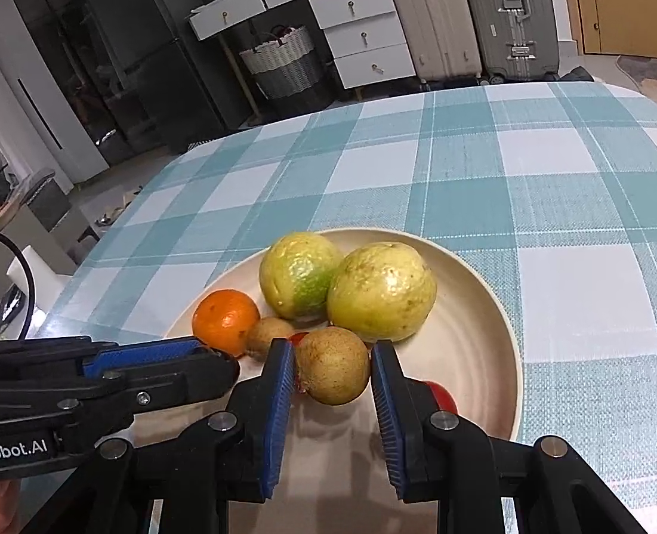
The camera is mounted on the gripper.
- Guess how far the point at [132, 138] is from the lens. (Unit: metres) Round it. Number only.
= 2.27
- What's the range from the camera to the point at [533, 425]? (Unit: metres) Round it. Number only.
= 0.13
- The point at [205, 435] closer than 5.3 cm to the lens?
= No.
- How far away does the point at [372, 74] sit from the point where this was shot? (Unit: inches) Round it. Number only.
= 58
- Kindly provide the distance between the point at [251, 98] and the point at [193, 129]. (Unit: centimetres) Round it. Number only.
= 40
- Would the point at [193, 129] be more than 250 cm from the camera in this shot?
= No.
